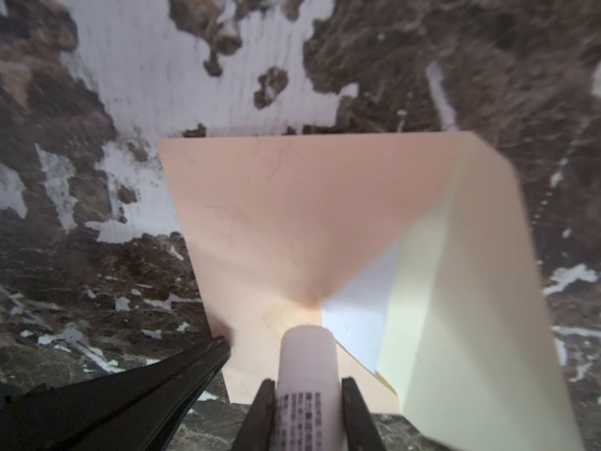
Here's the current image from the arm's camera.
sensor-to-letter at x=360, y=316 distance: 12.8 cm
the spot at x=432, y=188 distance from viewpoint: 9.9 cm
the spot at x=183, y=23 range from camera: 8.3 cm
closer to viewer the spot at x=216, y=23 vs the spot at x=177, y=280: the spot at x=216, y=23
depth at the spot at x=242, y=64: 8.7 cm
